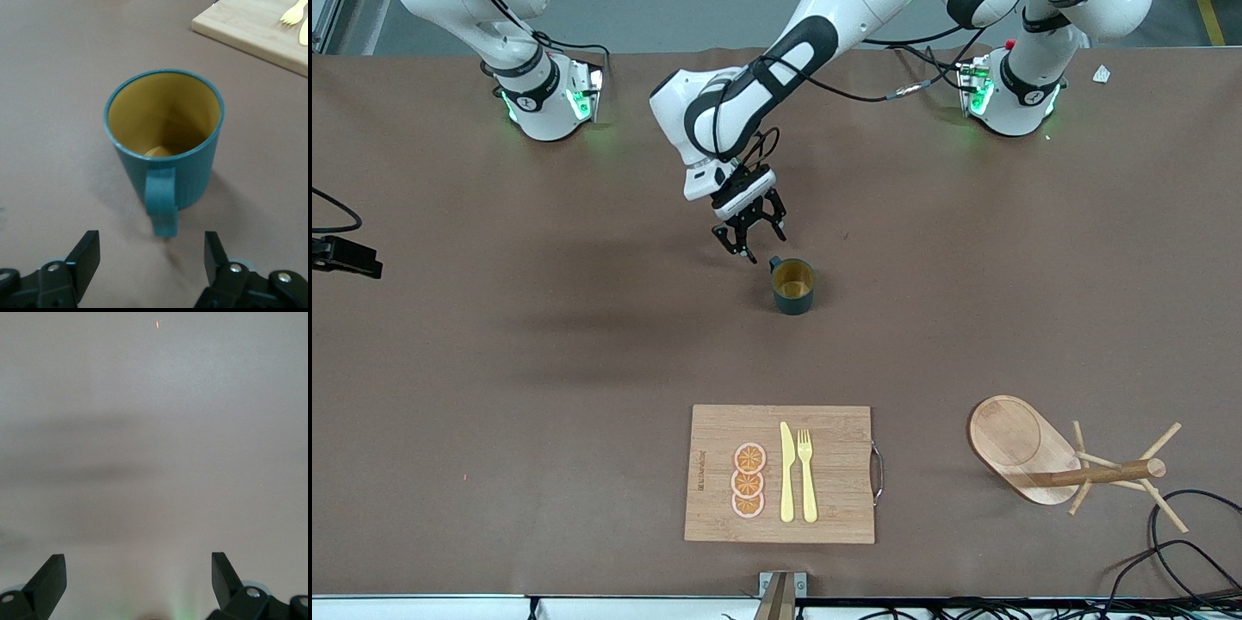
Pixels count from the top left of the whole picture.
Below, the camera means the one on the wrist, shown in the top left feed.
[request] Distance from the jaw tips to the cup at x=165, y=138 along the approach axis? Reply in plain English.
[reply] To be level with the cup at x=165, y=138, the gripper must still advance 100 mm.
